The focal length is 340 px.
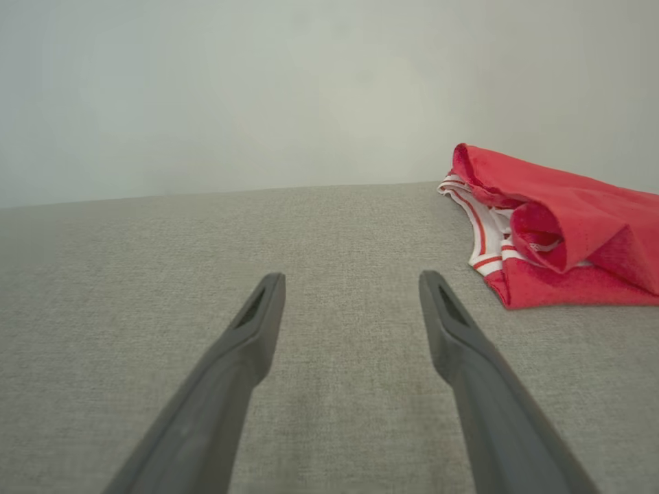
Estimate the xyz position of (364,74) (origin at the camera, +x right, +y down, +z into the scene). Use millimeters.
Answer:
(50, -244, 490)

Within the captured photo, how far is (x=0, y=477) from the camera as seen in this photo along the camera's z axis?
13.3cm

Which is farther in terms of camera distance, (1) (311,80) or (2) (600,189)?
(1) (311,80)

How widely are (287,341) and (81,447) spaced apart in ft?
0.316

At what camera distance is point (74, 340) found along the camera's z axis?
0.628 feet

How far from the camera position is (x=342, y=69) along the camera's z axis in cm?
48.9

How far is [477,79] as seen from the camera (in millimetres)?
483

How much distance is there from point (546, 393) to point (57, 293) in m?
0.294

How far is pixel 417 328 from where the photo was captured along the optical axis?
17.8 cm

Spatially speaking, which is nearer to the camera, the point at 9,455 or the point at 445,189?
the point at 9,455

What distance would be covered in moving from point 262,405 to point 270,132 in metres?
0.462

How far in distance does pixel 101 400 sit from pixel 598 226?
266mm

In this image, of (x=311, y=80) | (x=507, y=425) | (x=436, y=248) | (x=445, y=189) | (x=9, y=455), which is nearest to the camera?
(x=507, y=425)

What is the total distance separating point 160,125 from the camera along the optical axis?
1.773 ft

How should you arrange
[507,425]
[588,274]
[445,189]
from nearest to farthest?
1. [507,425]
2. [588,274]
3. [445,189]

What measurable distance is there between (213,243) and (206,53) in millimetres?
351

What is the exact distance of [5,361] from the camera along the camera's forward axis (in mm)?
183

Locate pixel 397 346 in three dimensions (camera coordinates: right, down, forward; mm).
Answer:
(35, 52, 170)

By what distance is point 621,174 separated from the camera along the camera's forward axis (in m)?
0.534

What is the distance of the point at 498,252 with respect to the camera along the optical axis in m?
0.222

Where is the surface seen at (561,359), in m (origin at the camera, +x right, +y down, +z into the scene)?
(0.117, 0.057, 0.155)

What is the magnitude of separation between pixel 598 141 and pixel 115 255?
2.196 ft
